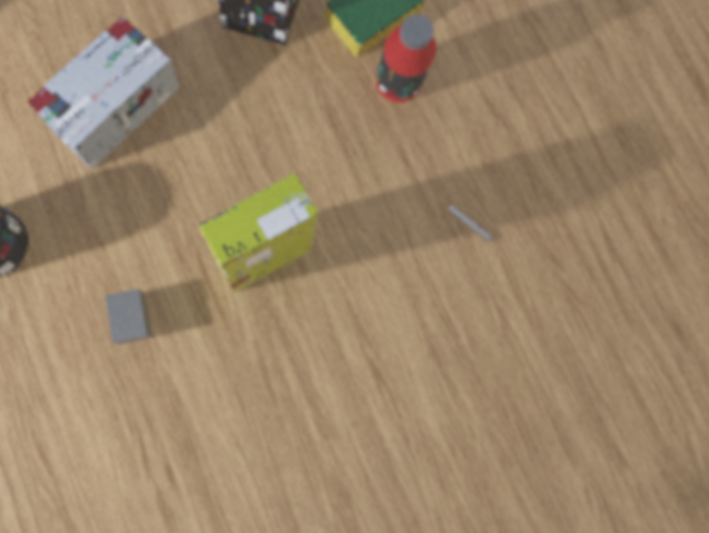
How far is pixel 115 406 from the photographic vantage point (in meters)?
0.840

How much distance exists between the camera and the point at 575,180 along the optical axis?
0.914 meters

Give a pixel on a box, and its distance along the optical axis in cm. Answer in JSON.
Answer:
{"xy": [106, 92], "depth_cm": 80.2}

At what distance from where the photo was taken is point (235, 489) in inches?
33.05

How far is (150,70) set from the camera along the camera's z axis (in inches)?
31.84
